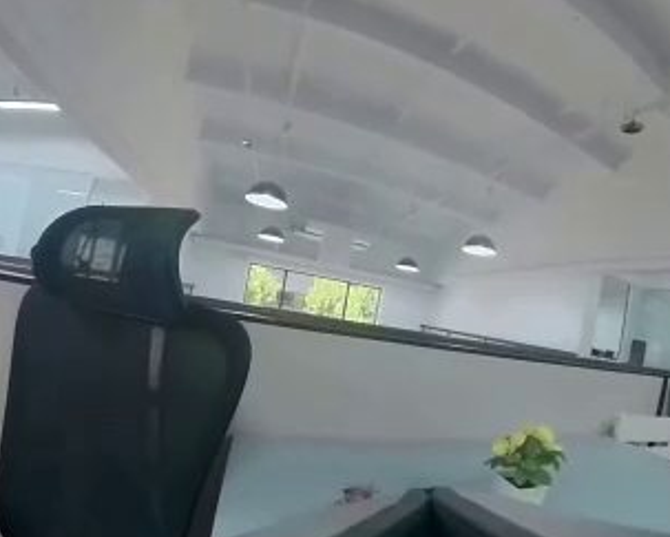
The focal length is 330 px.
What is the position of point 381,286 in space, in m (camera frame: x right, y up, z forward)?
(0.770, -0.292, 5.599)

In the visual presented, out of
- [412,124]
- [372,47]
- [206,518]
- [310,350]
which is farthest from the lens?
[412,124]

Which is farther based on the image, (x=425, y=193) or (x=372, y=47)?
(x=425, y=193)

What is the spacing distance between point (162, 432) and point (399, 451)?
1.517 feet

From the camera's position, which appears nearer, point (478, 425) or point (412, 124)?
point (478, 425)

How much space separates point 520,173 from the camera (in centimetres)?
422.9

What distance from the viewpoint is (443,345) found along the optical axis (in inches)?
29.53

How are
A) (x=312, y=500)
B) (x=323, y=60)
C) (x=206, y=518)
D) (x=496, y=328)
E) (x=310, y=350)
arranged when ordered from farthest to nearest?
1. (x=496, y=328)
2. (x=323, y=60)
3. (x=310, y=350)
4. (x=312, y=500)
5. (x=206, y=518)

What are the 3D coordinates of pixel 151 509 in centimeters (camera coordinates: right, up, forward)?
(-26.5, -30.5, 37.2)

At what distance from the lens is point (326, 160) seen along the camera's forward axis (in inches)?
196.17

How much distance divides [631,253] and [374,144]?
3679mm

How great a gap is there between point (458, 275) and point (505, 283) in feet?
2.651

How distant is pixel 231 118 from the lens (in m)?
4.579

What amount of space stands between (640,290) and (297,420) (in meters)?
5.712

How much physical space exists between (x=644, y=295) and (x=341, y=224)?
5279mm

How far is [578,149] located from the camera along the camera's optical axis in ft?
11.273

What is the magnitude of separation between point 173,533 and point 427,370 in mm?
593

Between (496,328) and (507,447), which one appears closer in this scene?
(507,447)

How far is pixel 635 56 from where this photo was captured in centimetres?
185.5

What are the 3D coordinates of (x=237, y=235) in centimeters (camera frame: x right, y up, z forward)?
(-166.5, 57.6, 588.0)

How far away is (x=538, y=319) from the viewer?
4.312 meters

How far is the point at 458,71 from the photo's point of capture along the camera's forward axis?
10.047ft

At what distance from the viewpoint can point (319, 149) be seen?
4890 mm
